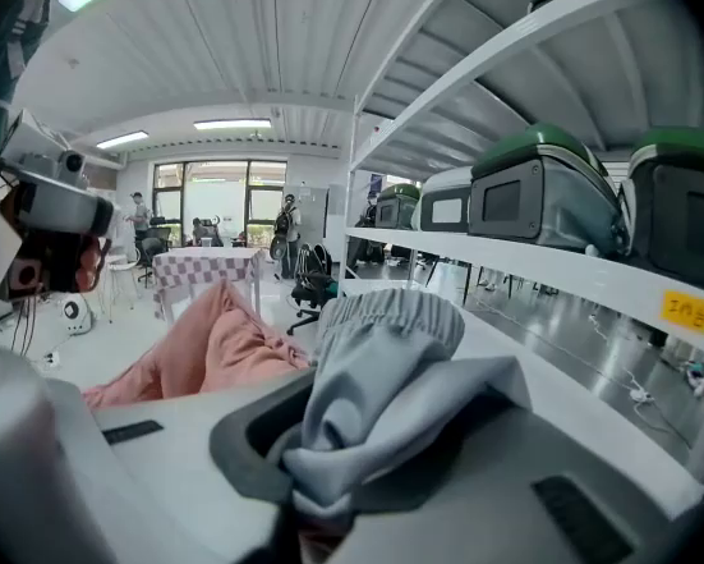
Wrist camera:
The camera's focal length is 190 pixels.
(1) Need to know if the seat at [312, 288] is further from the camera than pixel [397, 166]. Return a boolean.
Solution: True
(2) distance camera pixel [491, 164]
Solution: 0.34 m.
